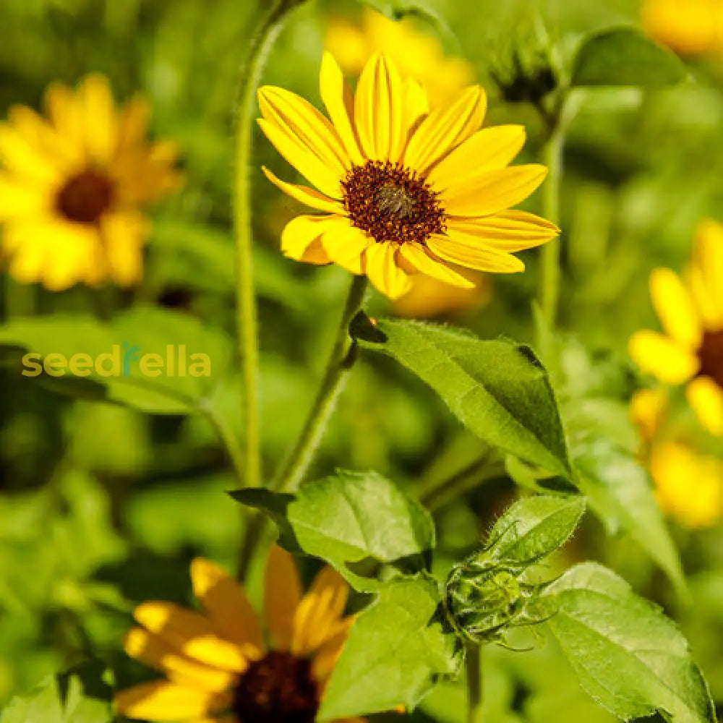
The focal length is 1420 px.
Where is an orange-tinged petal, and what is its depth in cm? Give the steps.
Pixel: (174, 662)
Edges: (125, 638), (228, 687)
Apparent size = √((228 - 125)² + (687 - 638)²) = 114 px
True size ≈ 2.5 cm
Distance from the camera = focal length · true size / apparent size = 1420 · 2.5 / 114 = 31.1 cm
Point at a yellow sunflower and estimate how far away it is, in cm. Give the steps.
Pixel: (402, 181)
Edges: (259, 120), (549, 239)
Apparent size = √((549 - 259)² + (239 - 120)²) = 313 px
True size ≈ 6.5 cm
Distance from the camera = focal length · true size / apparent size = 1420 · 6.5 / 313 = 29.5 cm
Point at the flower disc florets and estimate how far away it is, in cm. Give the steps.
Pixel: (392, 203)
Edges: (343, 179), (445, 229)
Apparent size = √((445 - 343)² + (229 - 179)²) = 114 px
True size ≈ 2.4 cm
Distance from the camera = focal length · true size / apparent size = 1420 · 2.4 / 114 = 29.9 cm
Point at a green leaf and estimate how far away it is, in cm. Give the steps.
Pixel: (482, 386)
Edges: (356, 321), (567, 451)
Apparent size = √((567 - 356)² + (451 - 321)²) = 248 px
True size ≈ 4.6 cm
Distance from the camera = focal length · true size / apparent size = 1420 · 4.6 / 248 = 26.3 cm
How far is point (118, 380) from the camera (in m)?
0.34
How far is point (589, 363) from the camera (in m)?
0.35
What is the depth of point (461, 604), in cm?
27.2
